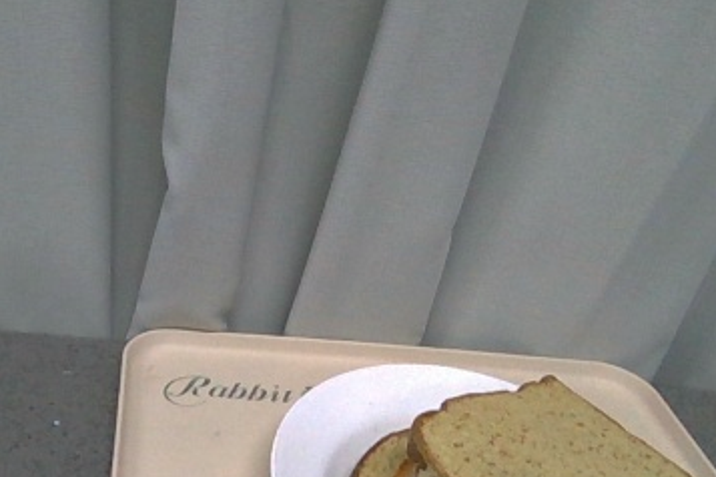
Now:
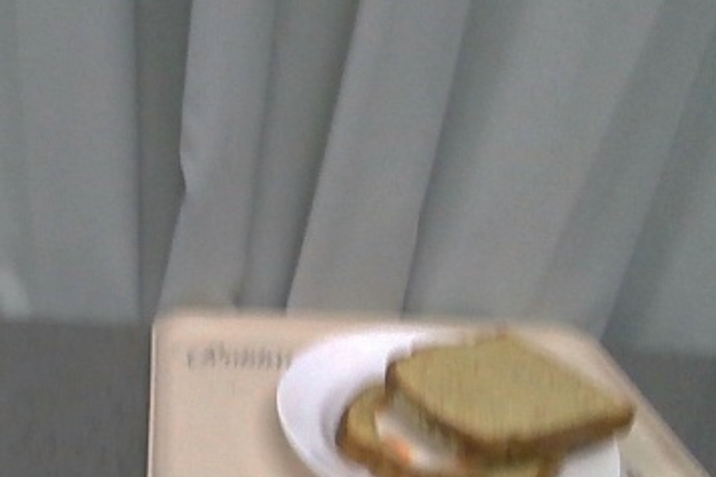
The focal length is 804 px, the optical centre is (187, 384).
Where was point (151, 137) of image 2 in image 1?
[130, 119]
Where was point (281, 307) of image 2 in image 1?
[279, 331]
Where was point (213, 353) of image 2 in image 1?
[195, 388]
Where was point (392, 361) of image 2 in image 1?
[416, 415]
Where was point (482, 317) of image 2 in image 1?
[516, 352]
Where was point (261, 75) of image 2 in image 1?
[271, 48]
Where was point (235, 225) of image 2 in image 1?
[229, 232]
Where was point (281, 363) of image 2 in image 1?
[278, 401]
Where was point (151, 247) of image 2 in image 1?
[126, 252]
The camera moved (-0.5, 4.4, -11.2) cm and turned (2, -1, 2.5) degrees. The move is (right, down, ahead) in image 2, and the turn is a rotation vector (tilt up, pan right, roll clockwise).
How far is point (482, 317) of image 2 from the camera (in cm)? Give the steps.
Same point in image 1: (516, 352)
Lens distortion: small
Corrected for the turn = (516, 352) rotated by (-2, 1, -2.5) degrees = (531, 365)
Disparity in x = 531 - 482 = 49 px
Pixels from centre = 531 - 187 = 344 px
Depth = (focal length * move right - pixels from centre * move ahead) / disparity = (804 * (-0.5) - 344 * (-11.2)) / 49 = (-402 - (-3852.8)) / 49 = 3450.8 / 49 = 70.4 cm
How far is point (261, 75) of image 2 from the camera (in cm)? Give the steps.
Same point in image 1: (271, 48)
Lens distortion: small
Corrected for the turn = (271, 48) rotated by (-2, 1, -2.5) degrees = (270, 76)
Disparity in x = 270 - 261 = 9 px, too small to triangulate
Depth ~ 56.1 cm
